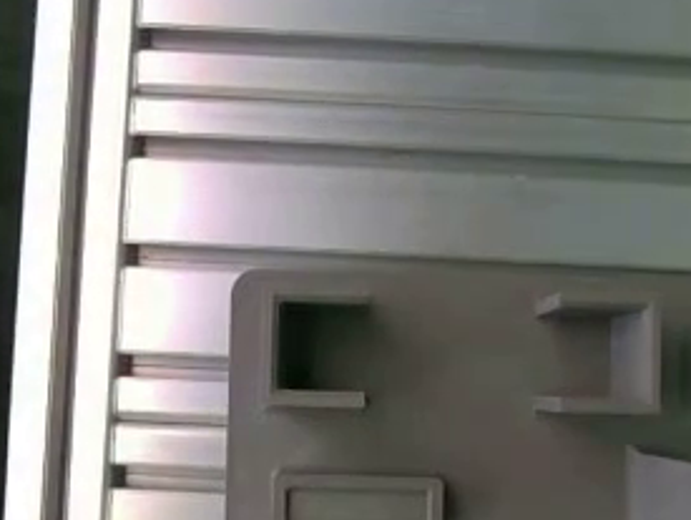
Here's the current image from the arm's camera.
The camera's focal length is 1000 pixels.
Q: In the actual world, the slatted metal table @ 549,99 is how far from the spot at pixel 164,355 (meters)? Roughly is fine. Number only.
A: 0.17
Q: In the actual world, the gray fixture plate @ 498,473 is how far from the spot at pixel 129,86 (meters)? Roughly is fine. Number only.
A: 0.19
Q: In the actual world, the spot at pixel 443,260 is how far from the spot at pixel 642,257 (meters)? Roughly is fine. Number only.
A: 0.07
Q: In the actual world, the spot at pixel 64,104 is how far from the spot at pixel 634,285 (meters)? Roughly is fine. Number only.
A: 0.22
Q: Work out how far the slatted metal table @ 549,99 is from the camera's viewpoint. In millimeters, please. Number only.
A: 368
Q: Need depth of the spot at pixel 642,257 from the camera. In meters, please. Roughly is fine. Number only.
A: 0.36
